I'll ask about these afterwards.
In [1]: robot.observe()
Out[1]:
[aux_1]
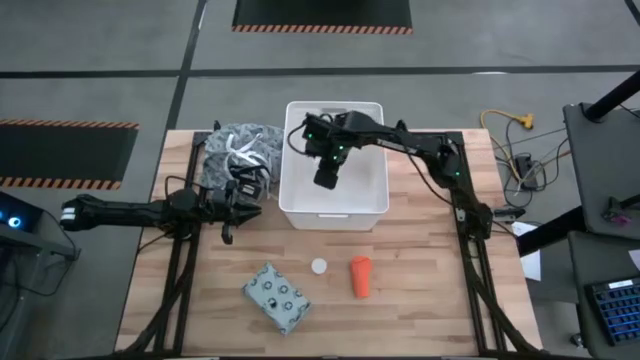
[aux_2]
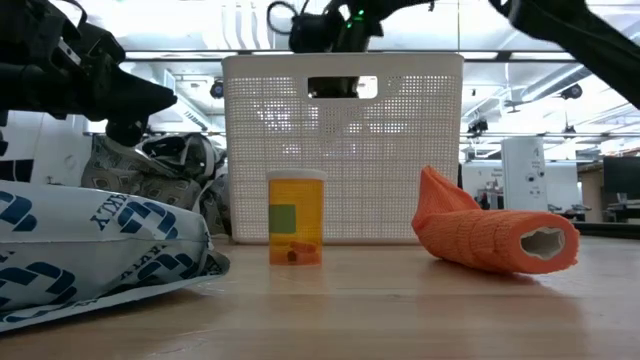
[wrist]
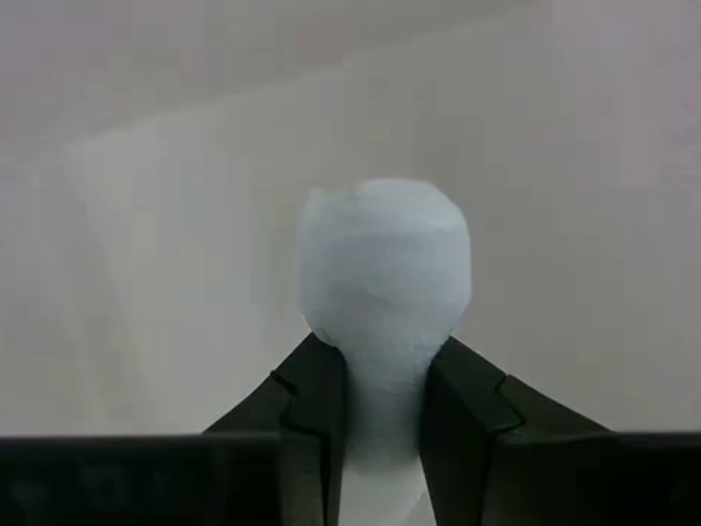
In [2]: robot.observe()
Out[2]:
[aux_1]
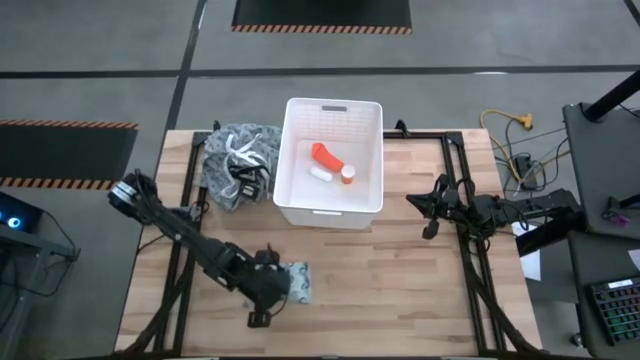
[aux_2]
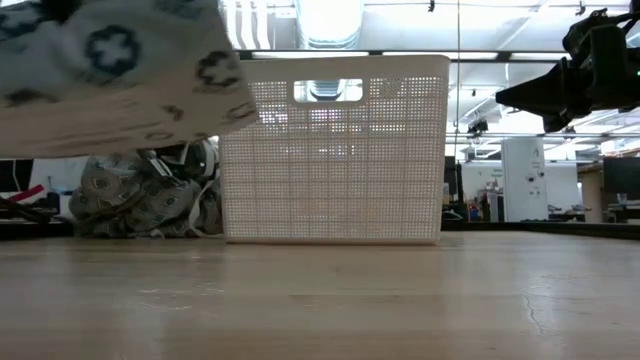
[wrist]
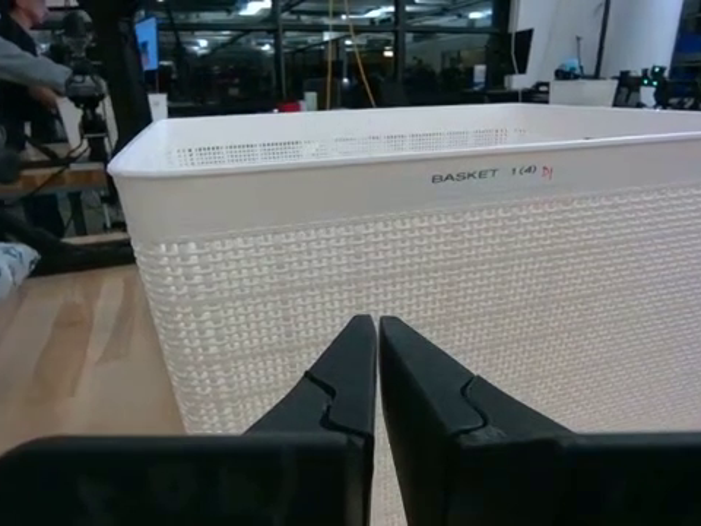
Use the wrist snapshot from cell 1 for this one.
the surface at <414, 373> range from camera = 9.0 centimetres
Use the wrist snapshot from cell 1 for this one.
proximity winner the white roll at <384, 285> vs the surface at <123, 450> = the surface at <123, 450>
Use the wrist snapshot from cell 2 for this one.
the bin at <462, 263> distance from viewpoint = 18.6 centimetres
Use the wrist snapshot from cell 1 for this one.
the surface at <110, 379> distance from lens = 25.6 centimetres
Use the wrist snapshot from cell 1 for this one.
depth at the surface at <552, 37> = 23.7 centimetres
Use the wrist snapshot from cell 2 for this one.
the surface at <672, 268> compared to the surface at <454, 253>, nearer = the surface at <454, 253>
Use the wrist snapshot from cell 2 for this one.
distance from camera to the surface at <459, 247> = 18.3 centimetres
